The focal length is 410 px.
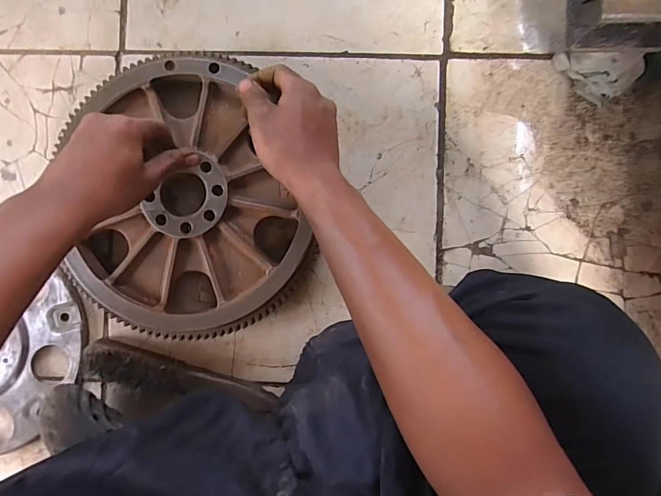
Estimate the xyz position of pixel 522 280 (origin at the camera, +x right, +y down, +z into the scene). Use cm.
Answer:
(15.6, 2.6, 32.8)

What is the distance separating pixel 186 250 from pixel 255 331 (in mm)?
128

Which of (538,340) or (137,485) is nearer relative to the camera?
(538,340)

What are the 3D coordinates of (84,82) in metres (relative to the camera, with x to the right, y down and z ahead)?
(-0.310, -0.210, 0.519)

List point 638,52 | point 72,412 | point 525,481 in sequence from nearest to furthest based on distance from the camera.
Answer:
point 525,481 → point 638,52 → point 72,412

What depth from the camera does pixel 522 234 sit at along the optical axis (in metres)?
0.48

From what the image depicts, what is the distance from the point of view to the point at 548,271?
1.587 feet

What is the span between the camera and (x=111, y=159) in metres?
0.34

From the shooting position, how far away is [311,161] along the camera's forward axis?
321mm

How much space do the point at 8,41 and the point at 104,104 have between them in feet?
0.62

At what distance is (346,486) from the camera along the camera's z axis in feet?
1.20

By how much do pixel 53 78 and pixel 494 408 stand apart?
1.996 ft

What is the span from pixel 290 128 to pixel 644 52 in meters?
0.35

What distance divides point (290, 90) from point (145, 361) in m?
0.35

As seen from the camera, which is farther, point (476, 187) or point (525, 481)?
point (476, 187)

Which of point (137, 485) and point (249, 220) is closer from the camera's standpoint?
point (137, 485)

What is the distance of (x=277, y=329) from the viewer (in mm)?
511

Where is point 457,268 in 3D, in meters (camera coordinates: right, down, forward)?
(0.154, 0.023, 0.490)

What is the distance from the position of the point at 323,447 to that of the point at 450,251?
25.7cm

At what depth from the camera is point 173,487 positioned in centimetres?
38.7

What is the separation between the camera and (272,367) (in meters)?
0.51

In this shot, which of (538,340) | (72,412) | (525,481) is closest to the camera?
(525,481)

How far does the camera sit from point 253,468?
41.0cm
